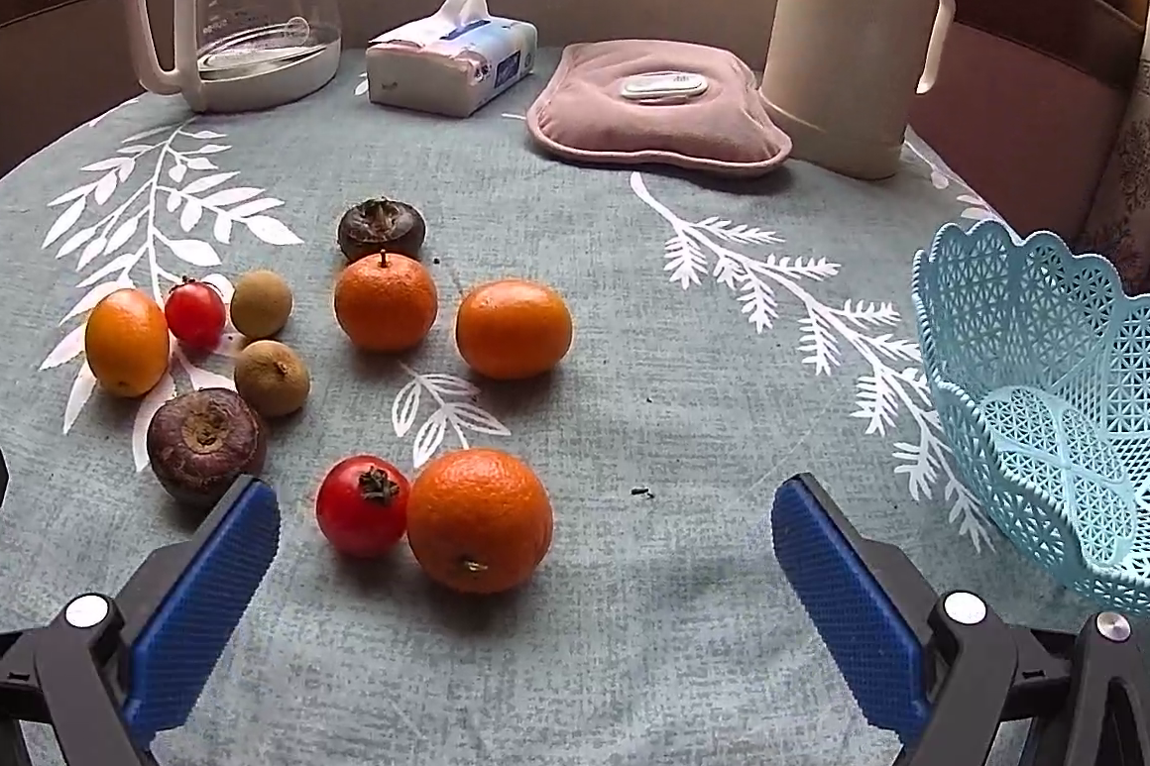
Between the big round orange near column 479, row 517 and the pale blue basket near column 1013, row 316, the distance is 0.271 m.
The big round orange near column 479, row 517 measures 0.037 m across.
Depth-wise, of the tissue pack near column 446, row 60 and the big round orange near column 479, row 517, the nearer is the big round orange.
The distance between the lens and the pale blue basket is 0.228 m.
